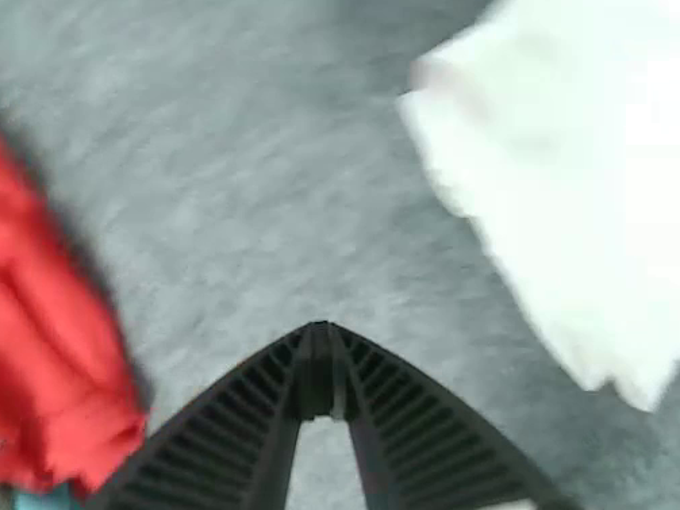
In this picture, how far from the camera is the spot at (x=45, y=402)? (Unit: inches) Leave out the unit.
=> 9.3
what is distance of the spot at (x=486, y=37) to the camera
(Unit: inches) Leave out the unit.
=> 8.0
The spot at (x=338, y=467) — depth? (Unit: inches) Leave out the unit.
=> 10.3
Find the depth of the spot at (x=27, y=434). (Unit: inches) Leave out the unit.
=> 9.3
